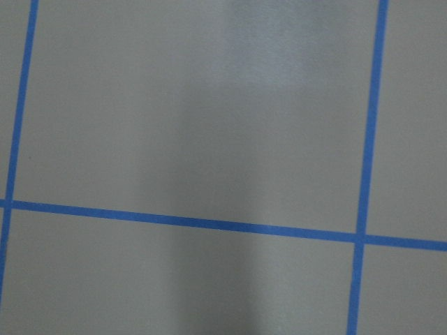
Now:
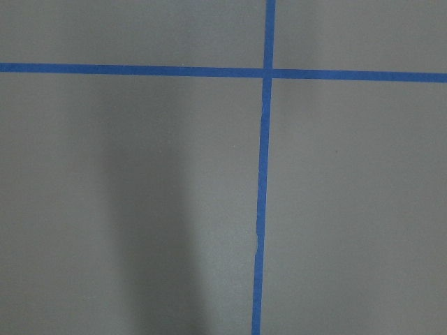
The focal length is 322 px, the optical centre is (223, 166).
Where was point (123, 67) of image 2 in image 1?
[210, 221]
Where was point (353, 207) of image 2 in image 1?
out of view
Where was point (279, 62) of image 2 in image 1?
[372, 228]
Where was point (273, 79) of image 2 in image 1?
[366, 245]
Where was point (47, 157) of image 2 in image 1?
[125, 304]
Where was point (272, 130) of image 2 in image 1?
[362, 298]
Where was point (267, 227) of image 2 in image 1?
out of view
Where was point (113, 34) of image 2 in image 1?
[203, 189]
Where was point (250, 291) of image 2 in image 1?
out of view
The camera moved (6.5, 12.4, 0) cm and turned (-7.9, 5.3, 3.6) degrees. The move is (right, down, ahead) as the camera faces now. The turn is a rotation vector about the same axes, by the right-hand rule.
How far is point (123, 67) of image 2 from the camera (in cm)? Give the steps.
Match in image 1: (210, 221)
Lens distortion: small
Without the rotation = (210, 221) rotated by (7.9, -5.3, -3.6) degrees = (182, 178)
Shift in y = 178 − 67 = 111 px
Pixels from centre = 178 − 166 = 12 px
Depth = (focal length × move down − pixels from centre × move ahead) ÷ shift = (322 × 12.4 − 12 × 0) ÷ 111 = (3992.8 − 0) ÷ 111 = 3992.8 ÷ 111 = 36.0 cm
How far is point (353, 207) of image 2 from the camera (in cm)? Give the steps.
Match in image 1: out of view, so can't triangulate
Depth ≈ 37.6 cm
